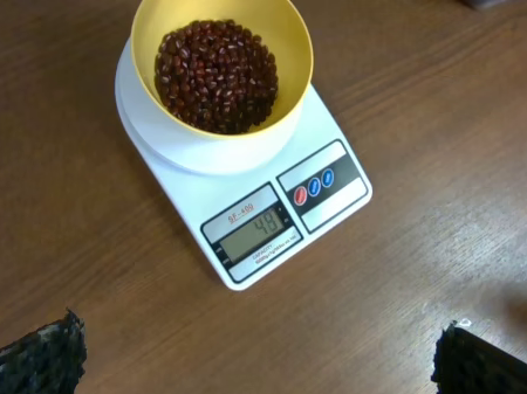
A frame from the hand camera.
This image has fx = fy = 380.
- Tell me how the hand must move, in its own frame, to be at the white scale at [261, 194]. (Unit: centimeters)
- Using the gripper's own axes, the move from the fingertips to the white scale at [261, 194] is 0.4 centimeters to the left, 5.1 centimeters down and 21.1 centimeters forward.
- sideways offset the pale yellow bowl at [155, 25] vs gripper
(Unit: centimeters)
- Laterally, the pale yellow bowl at [155, 25] lies away from the gripper tips by 7.6 centimeters to the left.
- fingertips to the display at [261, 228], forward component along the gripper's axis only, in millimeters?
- In the gripper's forward direction, the gap from the tips to the display at [261, 228] measures 200 millimeters.
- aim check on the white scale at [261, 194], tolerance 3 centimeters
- No
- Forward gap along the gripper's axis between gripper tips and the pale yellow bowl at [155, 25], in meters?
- The forward offset of the pale yellow bowl at [155, 25] from the gripper's fingertips along the approach axis is 0.215 meters.
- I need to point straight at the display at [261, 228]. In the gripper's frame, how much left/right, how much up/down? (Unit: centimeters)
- The in-plane displacement from the gripper axis to the display at [261, 228] amounts to 0.4 centimeters to the left and 7.6 centimeters down.
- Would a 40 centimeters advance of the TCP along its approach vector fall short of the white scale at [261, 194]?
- No
